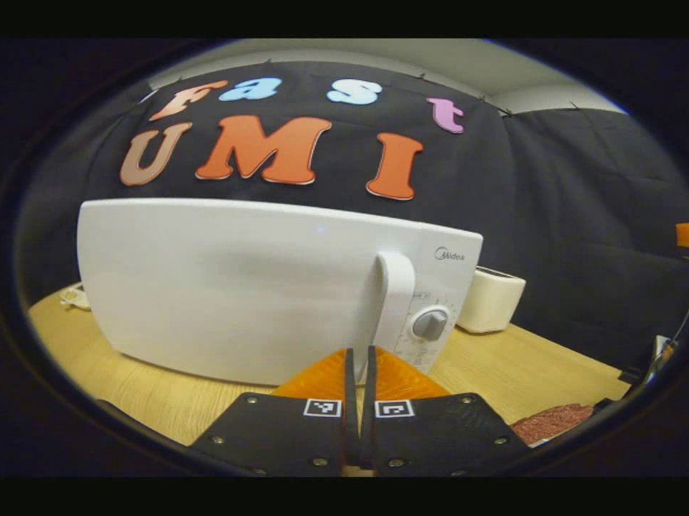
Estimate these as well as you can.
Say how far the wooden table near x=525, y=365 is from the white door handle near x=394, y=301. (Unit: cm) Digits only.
33.4
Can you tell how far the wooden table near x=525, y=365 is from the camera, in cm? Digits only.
25.6
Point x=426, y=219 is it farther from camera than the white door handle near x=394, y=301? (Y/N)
Y.
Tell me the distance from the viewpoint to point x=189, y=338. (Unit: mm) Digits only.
183
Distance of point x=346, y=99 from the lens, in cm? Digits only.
57.7
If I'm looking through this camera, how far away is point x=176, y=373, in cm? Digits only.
19.6
